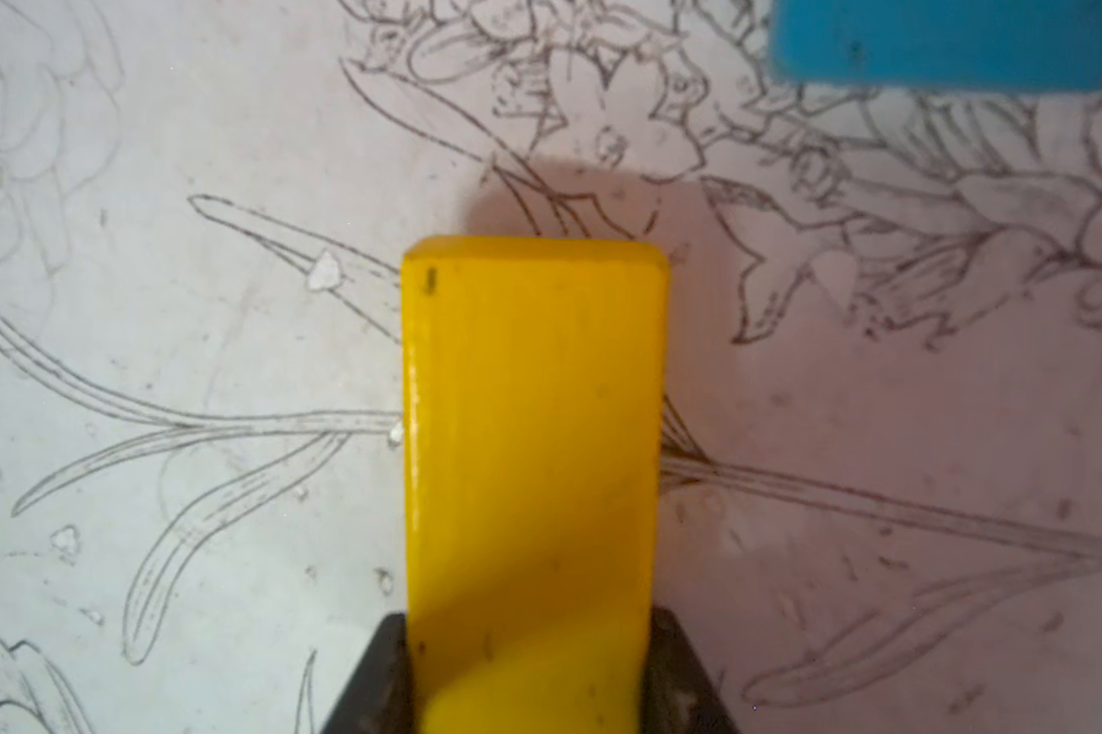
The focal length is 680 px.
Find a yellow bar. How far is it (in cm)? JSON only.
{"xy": [531, 321], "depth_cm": 7.5}
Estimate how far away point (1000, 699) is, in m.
0.086
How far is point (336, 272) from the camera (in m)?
0.100
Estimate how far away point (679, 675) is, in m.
0.080
